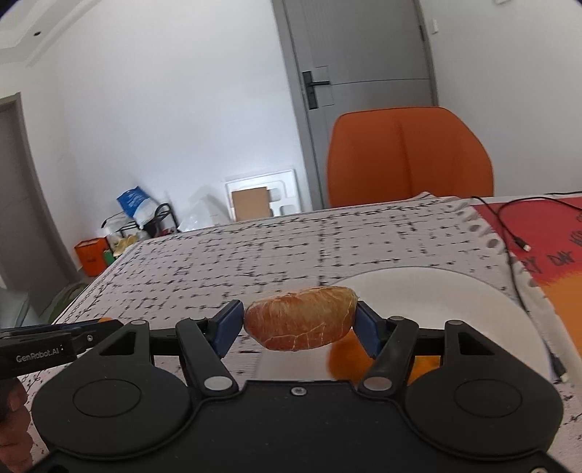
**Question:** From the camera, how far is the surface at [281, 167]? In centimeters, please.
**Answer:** That's 166.2 centimeters.

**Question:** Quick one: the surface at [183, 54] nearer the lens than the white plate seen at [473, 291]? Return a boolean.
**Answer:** false

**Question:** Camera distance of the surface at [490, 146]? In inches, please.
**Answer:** The depth is 36.8 inches.

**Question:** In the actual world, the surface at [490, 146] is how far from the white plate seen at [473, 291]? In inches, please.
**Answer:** The distance is about 44.2 inches.

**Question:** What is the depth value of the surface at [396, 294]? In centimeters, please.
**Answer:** Looks like 22.4 centimeters.

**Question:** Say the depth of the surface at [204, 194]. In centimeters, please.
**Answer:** I'd estimate 178.9 centimeters.

